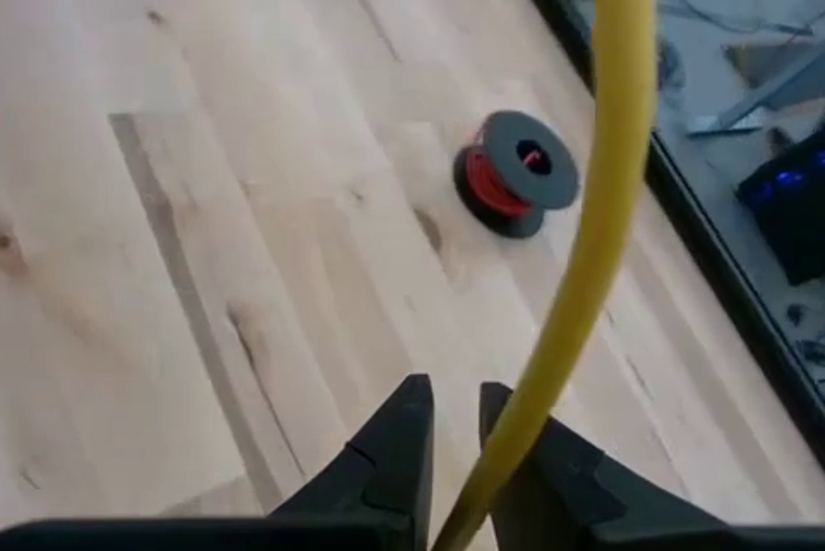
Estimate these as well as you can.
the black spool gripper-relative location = right by 4.8cm, up by 1.8cm and forward by 21.1cm
